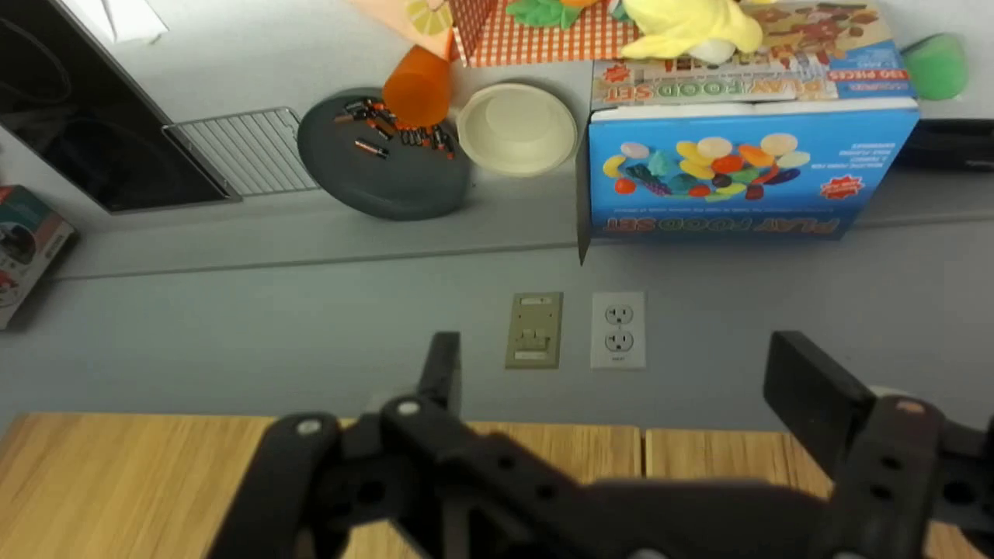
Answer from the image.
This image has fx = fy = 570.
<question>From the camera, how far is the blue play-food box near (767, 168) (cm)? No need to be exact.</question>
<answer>Roughly 58 cm.</answer>
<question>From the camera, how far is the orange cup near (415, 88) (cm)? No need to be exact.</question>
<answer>Roughly 68 cm.</answer>
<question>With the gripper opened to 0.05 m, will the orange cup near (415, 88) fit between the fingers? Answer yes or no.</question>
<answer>no</answer>
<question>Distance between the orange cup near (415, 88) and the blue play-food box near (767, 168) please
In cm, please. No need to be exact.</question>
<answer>approx 40 cm</answer>
